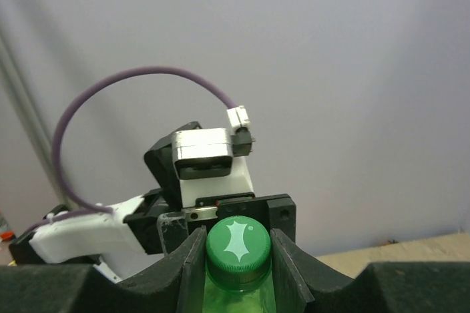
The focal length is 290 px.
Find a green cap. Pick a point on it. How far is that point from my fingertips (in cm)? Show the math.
Where the fingertips would meet: at (239, 234), depth ≈ 14.6 cm
Green cap: at (238, 246), depth ≈ 11.8 cm
Forward = object depth - fingertip depth = 11.8 - 14.6 = -2.8 cm
Right of the fingertips ≈ 0.0 cm
Down from the fingertips ≈ -0.2 cm
Straight-line distance = sqrt(forward^2 + right^2 + down^2) = sqrt((-2.8)^2 + 0.0^2 + (-0.2)^2) = 2.8 cm
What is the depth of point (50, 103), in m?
0.605
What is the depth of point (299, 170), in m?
0.719
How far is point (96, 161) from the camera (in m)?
0.672
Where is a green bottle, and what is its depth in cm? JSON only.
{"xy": [240, 289], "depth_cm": 11.7}
